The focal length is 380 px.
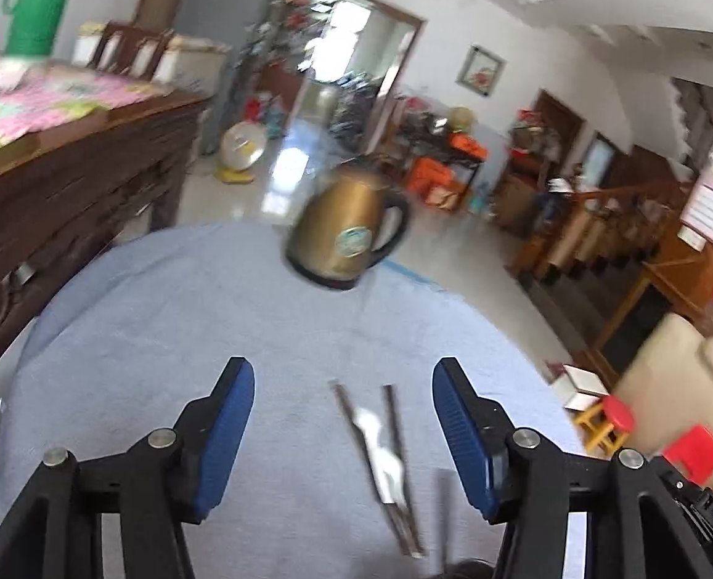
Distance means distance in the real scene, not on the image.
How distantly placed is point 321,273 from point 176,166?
0.46 metres

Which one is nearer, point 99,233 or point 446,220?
point 99,233

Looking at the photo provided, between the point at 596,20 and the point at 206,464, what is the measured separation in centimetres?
436.1

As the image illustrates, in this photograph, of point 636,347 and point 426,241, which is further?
point 426,241

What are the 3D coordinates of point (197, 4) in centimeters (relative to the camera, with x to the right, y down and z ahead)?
(-115.4, -209.1, 201.2)

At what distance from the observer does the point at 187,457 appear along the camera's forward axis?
0.07m

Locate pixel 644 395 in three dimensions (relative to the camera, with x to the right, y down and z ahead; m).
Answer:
(1.497, 0.568, 1.486)

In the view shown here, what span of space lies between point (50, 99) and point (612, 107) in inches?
248.88

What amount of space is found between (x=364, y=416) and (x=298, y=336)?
0.15m

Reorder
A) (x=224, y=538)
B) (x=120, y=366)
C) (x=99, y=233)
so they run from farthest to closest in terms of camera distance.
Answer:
(x=99, y=233)
(x=120, y=366)
(x=224, y=538)

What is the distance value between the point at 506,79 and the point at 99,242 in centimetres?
507.4

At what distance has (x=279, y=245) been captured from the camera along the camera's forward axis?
723 millimetres

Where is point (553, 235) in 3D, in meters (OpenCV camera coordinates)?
(1.771, -0.459, 3.043)

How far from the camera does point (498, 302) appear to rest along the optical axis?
265.3cm

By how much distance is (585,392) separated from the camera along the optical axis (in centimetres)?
162.1

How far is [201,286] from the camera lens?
0.53 meters

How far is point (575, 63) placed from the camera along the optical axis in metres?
3.91

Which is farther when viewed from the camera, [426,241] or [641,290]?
[426,241]

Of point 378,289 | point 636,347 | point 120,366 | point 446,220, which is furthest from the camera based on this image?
point 446,220

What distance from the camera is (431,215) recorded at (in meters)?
3.83

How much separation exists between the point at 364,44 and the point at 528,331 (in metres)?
3.85

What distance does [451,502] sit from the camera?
0.39 metres

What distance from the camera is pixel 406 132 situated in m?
4.03
